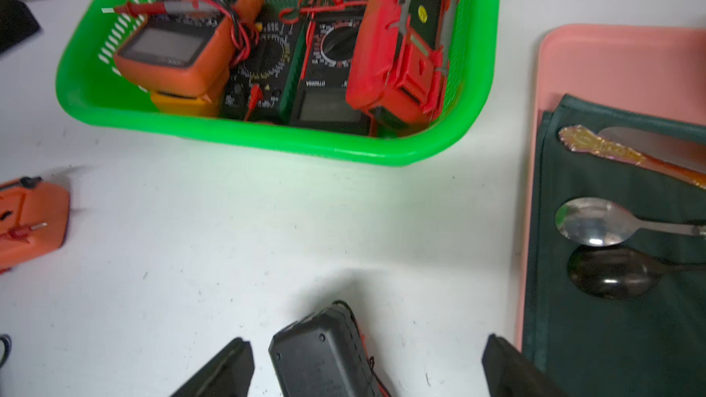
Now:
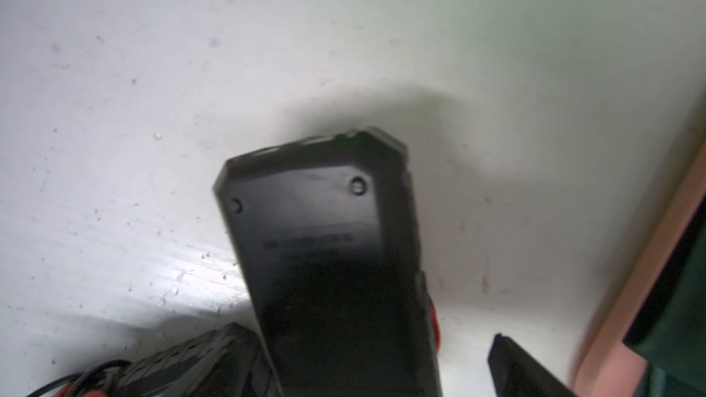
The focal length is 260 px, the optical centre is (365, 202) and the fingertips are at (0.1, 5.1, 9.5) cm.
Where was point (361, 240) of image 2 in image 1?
[328, 362]
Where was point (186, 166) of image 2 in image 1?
[254, 338]
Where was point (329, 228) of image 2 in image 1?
[315, 359]
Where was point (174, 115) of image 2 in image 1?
[249, 312]
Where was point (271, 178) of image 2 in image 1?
[290, 340]
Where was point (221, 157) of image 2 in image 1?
[271, 329]
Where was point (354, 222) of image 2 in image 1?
[324, 354]
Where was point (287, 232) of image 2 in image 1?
[299, 364]
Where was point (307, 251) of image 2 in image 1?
[308, 373]
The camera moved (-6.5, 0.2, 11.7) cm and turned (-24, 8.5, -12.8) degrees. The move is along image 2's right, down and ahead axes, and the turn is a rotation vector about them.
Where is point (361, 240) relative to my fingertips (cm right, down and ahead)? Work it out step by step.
In image 1: (328, 362)
Lens distortion: small
With the camera's turn undone = (328, 362) rotated by (24, -8.5, 12.8) degrees = (275, 226)
Disparity in x = 275 − 361 = -86 px
Pixels from centre = 275 − 365 = -90 px
Depth = (focal length × move right − pixels from centre × move ahead) ÷ disparity = (260 × (-6.5) − (-90) × 11.7) ÷ (-86) = (-1690 − (-1053)) ÷ (-86) = -637 ÷ (-86) = 7.4 cm
Right of the camera = (x − centre x) × depth ÷ focal length = (361 − 365) × 7.4 ÷ 260 = -0.1 cm
Down from the camera = (y − centre y) × depth ÷ focal length = (240 − 202) × 7.4 ÷ 260 = 1.1 cm
From the fingertips = (right, down, depth) − fingertips = (-0.1, 1.1, 7.4) − (0.1, 5.1, 9.5) = (-0.2, -4.0, -2.1) cm
Would closing now pinch that exact spot? no
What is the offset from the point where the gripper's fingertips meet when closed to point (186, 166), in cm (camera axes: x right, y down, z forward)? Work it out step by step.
In image 1: (254, 338)
Lens distortion: small, but non-square pixels can throw off triangulation
Depth by eye ≈ 12.1 cm
Right of the camera = (x − centre x) × depth ÷ focal length = (186 − 365) × 12.1 ÷ 260 = -8.3 cm
Down from the camera = (y − centre y) × depth ÷ focal length = (166 − 202) × 12.1 ÷ 260 = -1.7 cm
From the fingertips = (right, down, depth) − fingertips = (-8.3, -1.7, 12.1) − (0.1, 5.1, 9.5) = (-8.4, -6.8, 2.6) cm
Would closing now pinch that exact spot? no
